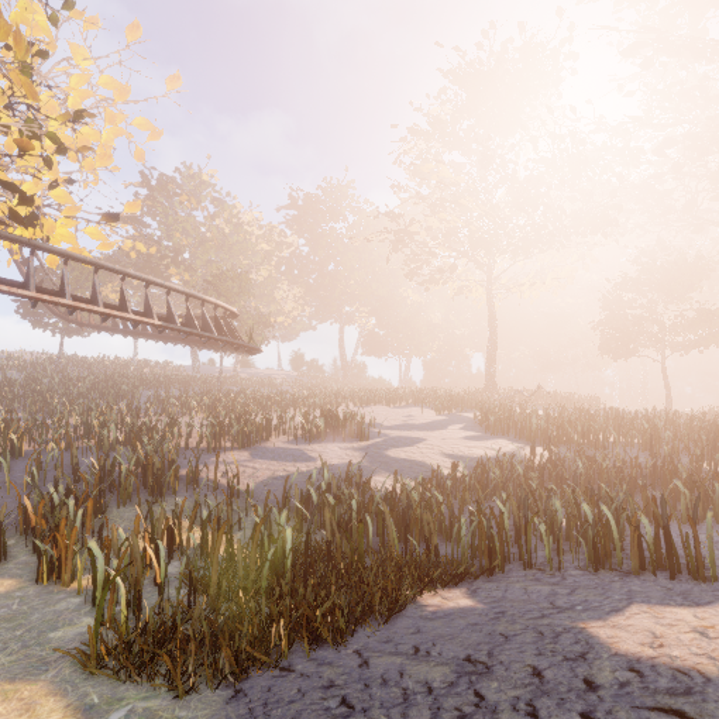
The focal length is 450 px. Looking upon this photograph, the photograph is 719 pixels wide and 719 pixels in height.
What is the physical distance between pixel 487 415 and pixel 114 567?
17356 millimetres

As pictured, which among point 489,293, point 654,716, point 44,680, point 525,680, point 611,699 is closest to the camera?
point 654,716

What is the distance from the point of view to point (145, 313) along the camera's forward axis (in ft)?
56.2

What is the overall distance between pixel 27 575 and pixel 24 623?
2.37 meters

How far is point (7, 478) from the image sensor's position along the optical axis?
456 inches

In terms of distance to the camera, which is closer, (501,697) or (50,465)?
(501,697)

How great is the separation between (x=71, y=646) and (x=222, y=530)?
1859mm

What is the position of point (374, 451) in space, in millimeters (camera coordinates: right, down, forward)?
(612, 3430, 16609)

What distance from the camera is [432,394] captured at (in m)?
34.8

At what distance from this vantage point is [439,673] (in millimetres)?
4032

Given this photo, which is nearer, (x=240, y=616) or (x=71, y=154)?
(x=240, y=616)

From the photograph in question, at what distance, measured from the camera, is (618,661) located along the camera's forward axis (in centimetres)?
401

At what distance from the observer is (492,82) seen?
103 ft

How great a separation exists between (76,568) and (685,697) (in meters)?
8.92

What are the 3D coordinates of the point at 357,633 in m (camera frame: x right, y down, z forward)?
(-0.01, 3.08, 5.01)

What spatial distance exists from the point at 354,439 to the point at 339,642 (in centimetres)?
1432

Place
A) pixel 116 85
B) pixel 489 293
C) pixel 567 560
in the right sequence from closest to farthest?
pixel 567 560 → pixel 116 85 → pixel 489 293

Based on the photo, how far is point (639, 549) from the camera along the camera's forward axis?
6.74 metres

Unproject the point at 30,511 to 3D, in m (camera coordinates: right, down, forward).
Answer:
(-5.95, 2.77, 8.64)

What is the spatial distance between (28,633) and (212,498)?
5898mm

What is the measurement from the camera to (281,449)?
56.0 ft

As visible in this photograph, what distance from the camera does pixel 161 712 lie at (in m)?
3.72

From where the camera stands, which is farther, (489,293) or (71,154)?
(489,293)
